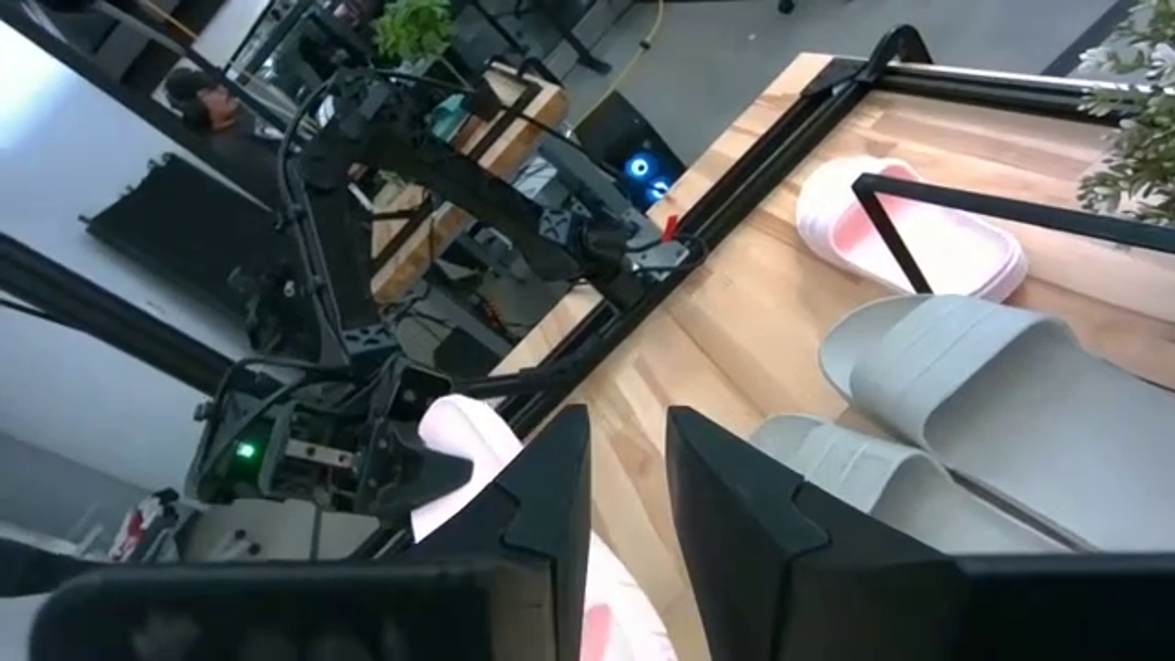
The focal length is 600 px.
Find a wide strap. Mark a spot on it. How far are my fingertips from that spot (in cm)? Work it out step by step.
Where the fingertips would meet: at (642, 426), depth ~ 10.9 cm
Wide strap: at (948, 338), depth ~ 34.0 cm
Forward = object depth - fingertip depth = 34.0 - 10.9 = 23.1 cm
Right of the fingertips ~ 19.8 cm
Down from the fingertips ~ -1.1 cm
Total distance = sqrt(forward**2 + right**2 + down**2) = sqrt(23.1**2 + 19.8**2 + (-1.1)**2) = 30.4 cm
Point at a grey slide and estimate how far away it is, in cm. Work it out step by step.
Position in the image: (973, 375)
Edge pixels: (977, 482), (1067, 328)
Size in the image = sqrt((1067 - 977)**2 + (482 - 328)**2) = 178 px
Physical size ~ 9.6 cm
Distance from the camera = focal length * physical size / size in the image = 600 * 9.6 / 178 = 32.4 cm
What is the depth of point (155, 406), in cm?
378.5
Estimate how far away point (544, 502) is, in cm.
6.7
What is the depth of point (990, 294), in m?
0.42
